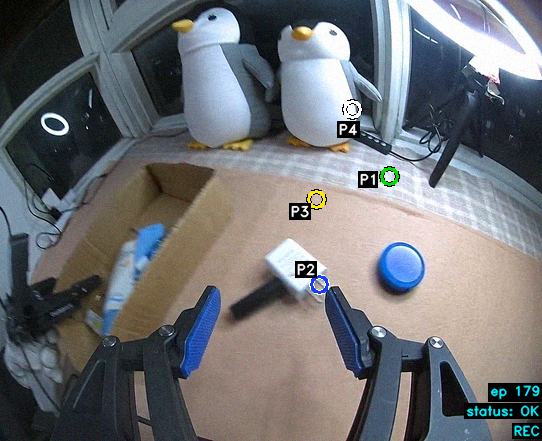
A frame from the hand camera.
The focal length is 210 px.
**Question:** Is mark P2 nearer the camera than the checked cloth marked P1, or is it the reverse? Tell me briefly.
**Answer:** Mark P2, by the look of it.

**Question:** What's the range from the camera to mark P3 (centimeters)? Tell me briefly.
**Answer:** I'd estimate 24.6 cm.

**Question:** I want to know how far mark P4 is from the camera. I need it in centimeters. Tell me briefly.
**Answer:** It's about 24.1 cm away.

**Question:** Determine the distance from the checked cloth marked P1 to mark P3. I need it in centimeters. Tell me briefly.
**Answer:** Somewhere around 11.7 cm.

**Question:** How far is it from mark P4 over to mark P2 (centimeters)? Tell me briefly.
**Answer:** They're about 24.0 cm apart.

